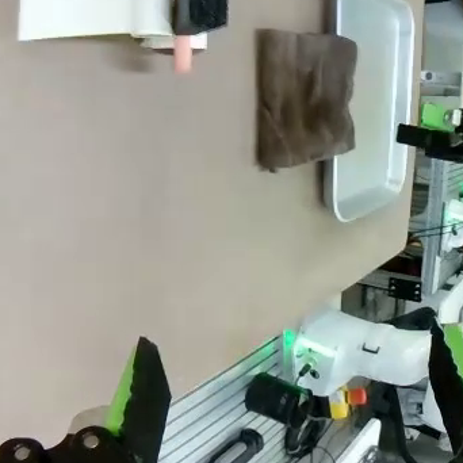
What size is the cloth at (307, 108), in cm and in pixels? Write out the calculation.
Real size ≈ 15.2 cm
Edge pixels: (307, 34), (307, 161)
Apparent size = 161 - 34 = 127 px
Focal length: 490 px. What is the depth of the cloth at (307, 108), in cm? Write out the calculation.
Depth = focal length × real size / apparent size = 490 × 15.2 / 127 = 58.6 cm
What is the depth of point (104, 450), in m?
0.088
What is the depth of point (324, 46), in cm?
56.9
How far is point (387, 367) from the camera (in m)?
0.900
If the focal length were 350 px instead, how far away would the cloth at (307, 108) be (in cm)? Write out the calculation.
Depth = focal length × real size / apparent size = 350 × 15.2 / 127 = 41.9 cm
